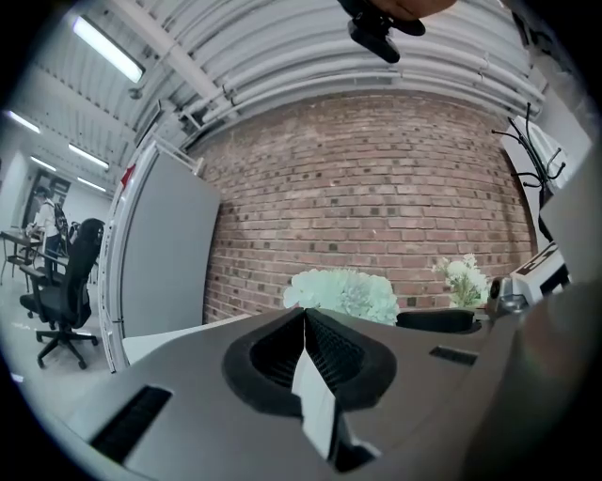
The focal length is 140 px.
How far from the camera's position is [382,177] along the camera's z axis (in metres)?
0.649

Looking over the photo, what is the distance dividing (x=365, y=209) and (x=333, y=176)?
0.260 metres

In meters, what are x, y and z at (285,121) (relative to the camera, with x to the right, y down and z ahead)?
(-0.145, -1.003, 1.004)

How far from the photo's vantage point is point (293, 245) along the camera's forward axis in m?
0.717

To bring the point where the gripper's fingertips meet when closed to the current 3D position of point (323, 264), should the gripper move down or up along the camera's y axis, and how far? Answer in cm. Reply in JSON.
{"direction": "down", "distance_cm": 6.6}

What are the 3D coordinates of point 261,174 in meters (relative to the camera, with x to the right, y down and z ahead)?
(-0.282, -0.451, 0.917)

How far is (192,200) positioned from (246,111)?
1.502 metres

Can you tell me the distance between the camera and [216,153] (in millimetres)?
1242

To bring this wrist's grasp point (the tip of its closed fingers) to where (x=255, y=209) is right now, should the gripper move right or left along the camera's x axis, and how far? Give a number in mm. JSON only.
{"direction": "left", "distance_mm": 304}

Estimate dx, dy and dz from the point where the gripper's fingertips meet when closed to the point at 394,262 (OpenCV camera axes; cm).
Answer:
(39.2, 5.0, 44.0)

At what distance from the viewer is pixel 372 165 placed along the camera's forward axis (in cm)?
67.8

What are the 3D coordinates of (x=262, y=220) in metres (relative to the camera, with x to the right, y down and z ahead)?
(-0.234, -0.110, 0.817)

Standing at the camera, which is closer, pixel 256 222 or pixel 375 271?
pixel 375 271

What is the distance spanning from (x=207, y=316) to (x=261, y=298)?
49.7cm

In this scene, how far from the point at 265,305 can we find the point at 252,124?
1.624m

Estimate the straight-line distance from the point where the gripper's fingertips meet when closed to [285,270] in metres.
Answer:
0.606

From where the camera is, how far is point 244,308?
2.377ft

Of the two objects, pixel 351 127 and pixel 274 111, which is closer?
pixel 351 127

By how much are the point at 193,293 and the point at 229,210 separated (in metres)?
0.598

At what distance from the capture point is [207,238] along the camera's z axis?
2.644 feet

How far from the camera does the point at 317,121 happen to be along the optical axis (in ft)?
2.918

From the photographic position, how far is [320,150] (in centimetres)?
80.9

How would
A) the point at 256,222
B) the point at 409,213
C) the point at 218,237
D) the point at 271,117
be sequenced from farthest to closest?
the point at 271,117 → the point at 218,237 → the point at 256,222 → the point at 409,213

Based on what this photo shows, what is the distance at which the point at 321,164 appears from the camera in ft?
2.560

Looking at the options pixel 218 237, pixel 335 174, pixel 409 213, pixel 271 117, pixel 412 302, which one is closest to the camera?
pixel 412 302

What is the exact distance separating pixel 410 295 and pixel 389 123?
1048 mm
